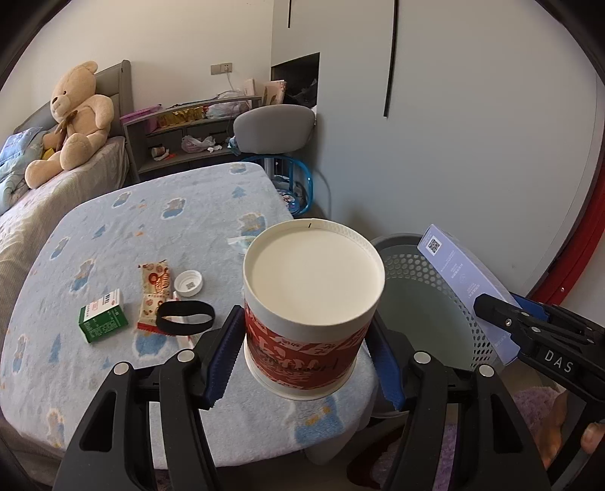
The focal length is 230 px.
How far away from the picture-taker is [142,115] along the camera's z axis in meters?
1.014

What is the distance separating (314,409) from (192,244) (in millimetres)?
299

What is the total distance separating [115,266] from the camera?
0.297 meters

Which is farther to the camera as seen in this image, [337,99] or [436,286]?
[337,99]

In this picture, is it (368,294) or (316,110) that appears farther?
(316,110)

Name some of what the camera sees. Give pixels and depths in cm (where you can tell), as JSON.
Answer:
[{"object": "grey perforated bin", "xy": [427, 302], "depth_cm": 40.0}, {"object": "red-and-white paper cup", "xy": [307, 302], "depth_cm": 7.4}, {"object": "green box", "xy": [102, 321]}, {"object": "white cap", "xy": [188, 283], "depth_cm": 28.5}, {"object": "grey chair", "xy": [273, 121], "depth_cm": 81.0}, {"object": "black band", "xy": [186, 318]}]

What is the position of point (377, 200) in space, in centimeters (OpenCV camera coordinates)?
(22.3, -17.3, 66.1)

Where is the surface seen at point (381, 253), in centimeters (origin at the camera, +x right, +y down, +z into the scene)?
(11.8, -0.6, 34.1)

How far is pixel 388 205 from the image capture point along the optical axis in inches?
24.34

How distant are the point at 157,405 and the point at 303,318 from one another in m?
0.216

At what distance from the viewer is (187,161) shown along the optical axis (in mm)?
1103

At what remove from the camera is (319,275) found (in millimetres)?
82

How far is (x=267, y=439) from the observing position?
0.514 feet

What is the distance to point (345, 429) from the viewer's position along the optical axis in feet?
0.548

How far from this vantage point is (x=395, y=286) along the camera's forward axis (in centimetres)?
40.3

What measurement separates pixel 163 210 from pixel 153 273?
0.740 ft

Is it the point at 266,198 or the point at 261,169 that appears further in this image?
the point at 261,169

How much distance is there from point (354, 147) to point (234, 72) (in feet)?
4.660
